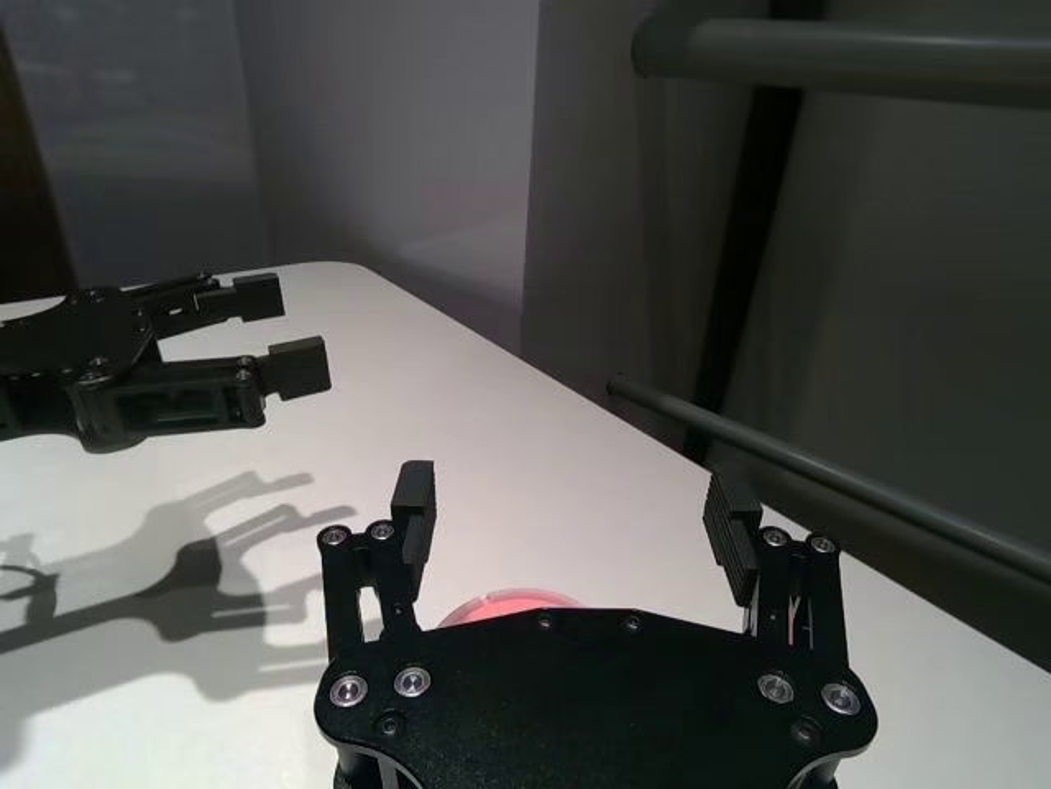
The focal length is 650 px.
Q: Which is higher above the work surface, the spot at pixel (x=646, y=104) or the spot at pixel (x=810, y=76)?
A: The spot at pixel (x=810, y=76).
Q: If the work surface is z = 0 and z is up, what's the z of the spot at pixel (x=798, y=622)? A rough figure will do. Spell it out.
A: Twelve centimetres.
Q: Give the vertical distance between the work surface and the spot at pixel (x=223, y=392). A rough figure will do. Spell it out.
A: Twelve centimetres.
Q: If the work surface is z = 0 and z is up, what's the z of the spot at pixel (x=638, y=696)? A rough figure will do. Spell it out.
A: Thirteen centimetres.
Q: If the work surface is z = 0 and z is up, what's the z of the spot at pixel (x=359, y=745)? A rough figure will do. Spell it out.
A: Thirteen centimetres.
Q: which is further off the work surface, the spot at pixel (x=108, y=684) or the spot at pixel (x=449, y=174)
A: The spot at pixel (x=449, y=174).
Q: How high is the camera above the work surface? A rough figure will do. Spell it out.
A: Twenty-two centimetres.
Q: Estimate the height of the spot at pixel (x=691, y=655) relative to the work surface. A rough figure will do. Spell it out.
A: Thirteen centimetres.
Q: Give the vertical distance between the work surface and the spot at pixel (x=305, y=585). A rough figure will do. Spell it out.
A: Zero centimetres.
